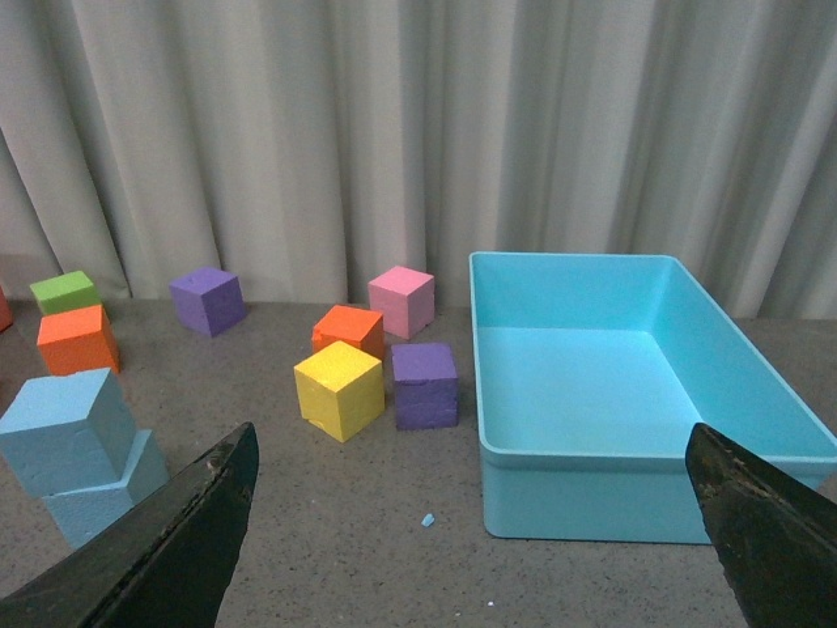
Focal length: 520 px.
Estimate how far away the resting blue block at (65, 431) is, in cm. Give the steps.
Real size: about 7.8 cm
Endpoints: (55, 377), (77, 487)
Size in the image = sqrt((77 - 55)^2 + (487 - 377)^2) = 112 px
Depth = focal length * real size / size in the image = 520 * 7.8 / 112 = 36.2 cm
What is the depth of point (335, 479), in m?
0.445
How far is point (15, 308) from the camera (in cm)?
72.2
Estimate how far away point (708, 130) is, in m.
0.601
